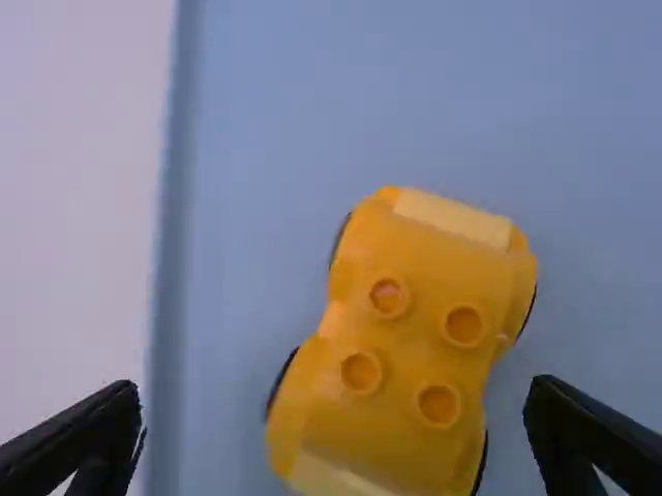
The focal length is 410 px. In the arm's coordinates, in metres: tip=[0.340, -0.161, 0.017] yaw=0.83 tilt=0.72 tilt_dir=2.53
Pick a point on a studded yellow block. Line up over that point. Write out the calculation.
Studded yellow block: pixel (378, 413)
Spot straight below the gripper: (353, 387)
Offset right in the image ≈ 0.009 m
Offset up in the image ≈ -0.003 m
Image right, in the arm's axes = (cos(yaw), sin(yaw)) = (cos(0.83), sin(0.83)) = (0.675, 0.738)
Image up, in the arm's axes = (-sin(yaw), cos(yaw)) = (-0.738, 0.675)
Move = offset right * image right + offset up * image up = 0.009 * (0.675, 0.738) + (-0.003) * (-0.738, 0.675) = (0.008, 0.005) m
Goal = tip + move = (0.340, -0.161) + (0.008, 0.005) = (0.348, -0.156) m
Distance to move = sqrt(0.008^2 + 0.005^2) = 0.009 m
Lined up to begin with (within 0.02 m)? 0.009 < 0.02, so yes
